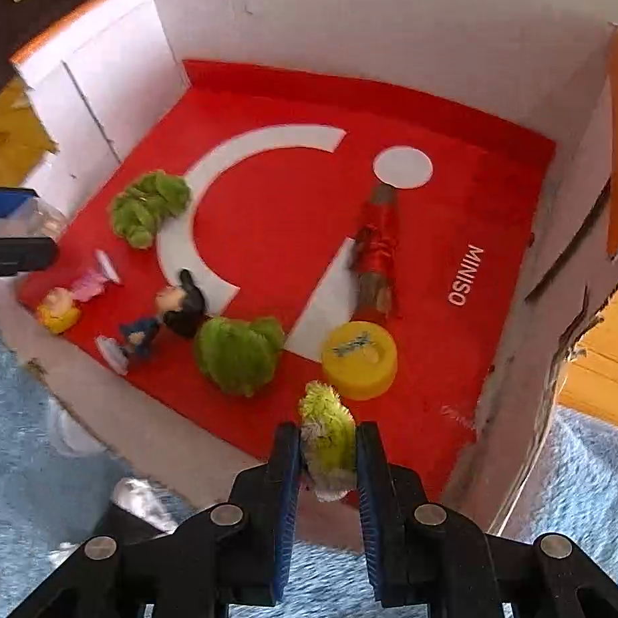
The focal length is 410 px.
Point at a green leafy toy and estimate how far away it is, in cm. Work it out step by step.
Pixel: (236, 354)
Edges: (195, 356), (278, 357)
Span in pixels = sqrt((278 - 195)**2 + (357 - 356)**2) = 83 px
Real span ~ 3.2 cm
Distance from the camera = focal length * real span / span in pixels = 410 * 3.2 / 83 = 15.8 cm
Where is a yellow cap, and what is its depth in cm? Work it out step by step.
Pixel: (359, 357)
Edges: (359, 321), (359, 399)
Span in pixels = 399 - 321 = 78 px
Real span ~ 3.1 cm
Distance from the camera = focal length * real span / span in pixels = 410 * 3.1 / 78 = 16.3 cm
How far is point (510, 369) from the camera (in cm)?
16.2
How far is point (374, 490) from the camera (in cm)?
8.8
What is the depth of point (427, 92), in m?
0.197
